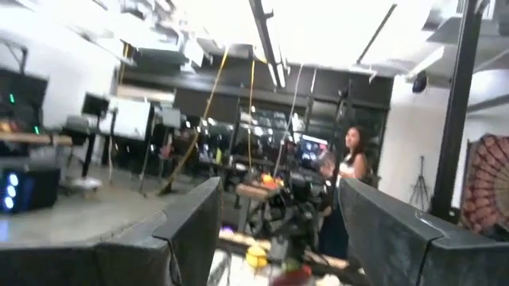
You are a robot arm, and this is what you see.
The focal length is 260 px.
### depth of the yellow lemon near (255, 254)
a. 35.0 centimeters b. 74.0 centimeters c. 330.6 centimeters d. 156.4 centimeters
b

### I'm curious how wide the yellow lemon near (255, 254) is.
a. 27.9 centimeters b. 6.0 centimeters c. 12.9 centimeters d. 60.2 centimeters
b

